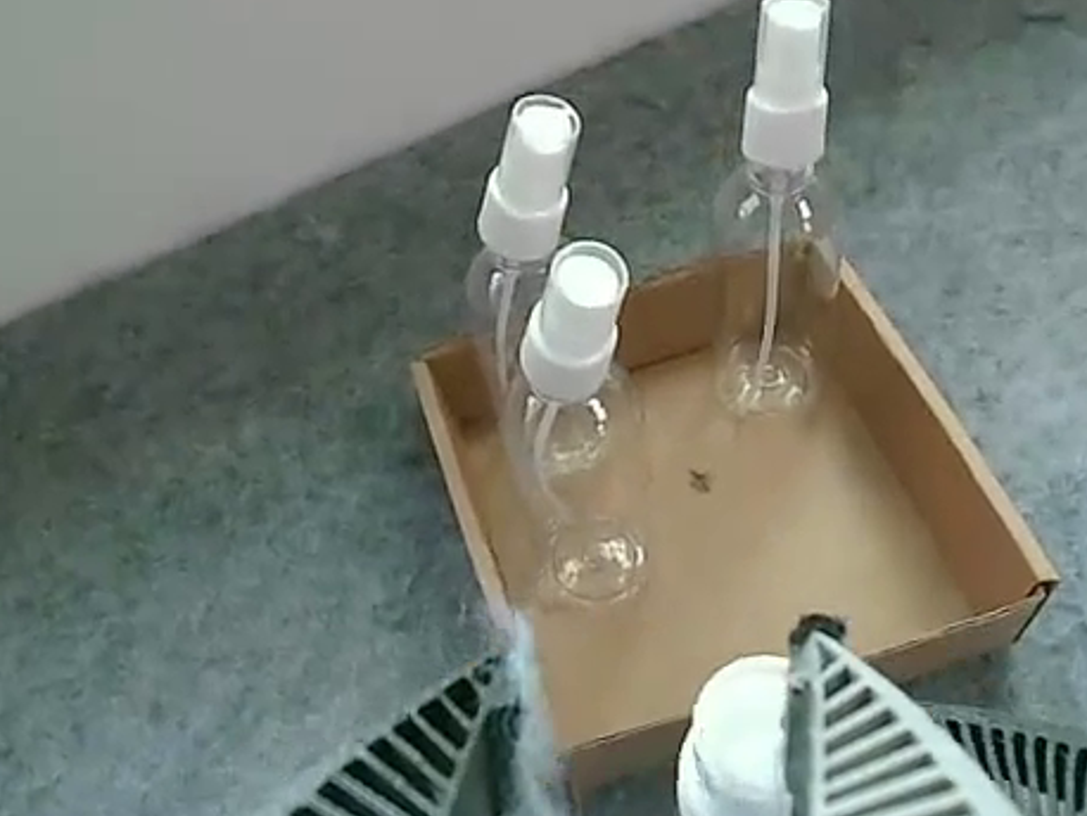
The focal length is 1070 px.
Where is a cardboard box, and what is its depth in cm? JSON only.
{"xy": [862, 508], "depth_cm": 36.1}
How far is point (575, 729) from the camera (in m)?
0.330
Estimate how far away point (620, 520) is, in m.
0.366
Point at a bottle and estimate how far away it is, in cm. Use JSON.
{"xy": [772, 212], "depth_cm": 31.3}
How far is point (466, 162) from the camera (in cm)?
47.7
